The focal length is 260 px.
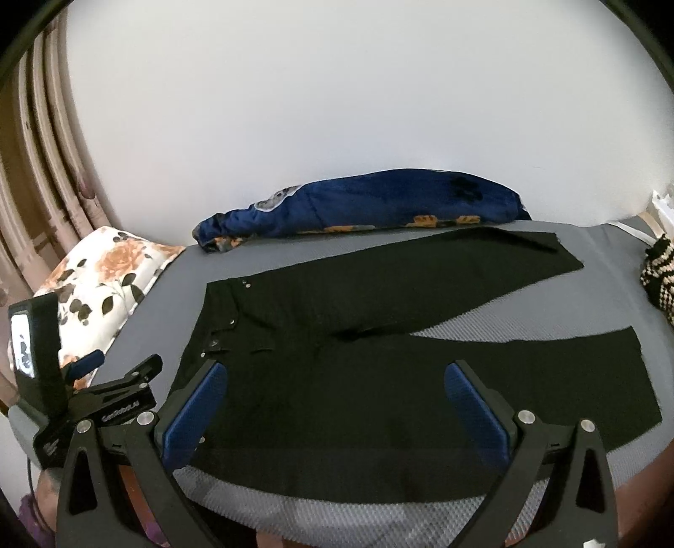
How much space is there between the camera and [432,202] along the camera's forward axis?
0.438 meters

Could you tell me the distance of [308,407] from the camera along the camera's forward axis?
0.263m

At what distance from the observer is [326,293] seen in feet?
1.379

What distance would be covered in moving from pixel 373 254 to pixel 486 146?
336 millimetres

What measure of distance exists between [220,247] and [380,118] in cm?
48.1

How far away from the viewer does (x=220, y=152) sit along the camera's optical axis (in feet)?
1.752

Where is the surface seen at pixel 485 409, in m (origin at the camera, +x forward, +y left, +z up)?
(0.070, -0.051, -0.044)

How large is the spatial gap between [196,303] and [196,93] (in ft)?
1.627

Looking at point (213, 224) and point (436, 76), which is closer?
point (436, 76)

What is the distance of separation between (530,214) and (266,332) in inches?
24.48

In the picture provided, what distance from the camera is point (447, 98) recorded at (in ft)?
1.187

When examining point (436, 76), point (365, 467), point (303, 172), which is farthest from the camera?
point (303, 172)

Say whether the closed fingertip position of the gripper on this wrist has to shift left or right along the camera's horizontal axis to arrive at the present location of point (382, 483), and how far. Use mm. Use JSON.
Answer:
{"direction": "right", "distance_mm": 43}

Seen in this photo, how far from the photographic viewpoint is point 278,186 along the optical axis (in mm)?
583

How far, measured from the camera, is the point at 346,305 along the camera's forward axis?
39.2cm

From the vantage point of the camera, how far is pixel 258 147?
51.6 cm

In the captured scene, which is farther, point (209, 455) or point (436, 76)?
point (436, 76)

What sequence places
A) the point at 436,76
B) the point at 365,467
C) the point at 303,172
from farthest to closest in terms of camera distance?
1. the point at 303,172
2. the point at 436,76
3. the point at 365,467

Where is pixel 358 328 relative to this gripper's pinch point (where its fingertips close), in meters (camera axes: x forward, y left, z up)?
(0.226, -0.029, -0.028)

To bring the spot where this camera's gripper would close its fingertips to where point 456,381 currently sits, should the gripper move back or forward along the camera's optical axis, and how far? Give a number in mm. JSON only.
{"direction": "back", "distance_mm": 36}

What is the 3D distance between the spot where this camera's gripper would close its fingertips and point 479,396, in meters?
0.073

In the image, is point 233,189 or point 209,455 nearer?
point 209,455

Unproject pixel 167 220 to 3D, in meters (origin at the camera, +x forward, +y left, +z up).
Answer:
(0.727, 0.583, 0.210)

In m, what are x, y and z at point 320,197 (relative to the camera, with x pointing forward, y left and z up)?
(0.511, 0.033, 0.173)

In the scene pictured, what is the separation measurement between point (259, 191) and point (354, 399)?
0.538m

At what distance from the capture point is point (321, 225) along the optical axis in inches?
21.03

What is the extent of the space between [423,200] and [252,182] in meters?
0.409
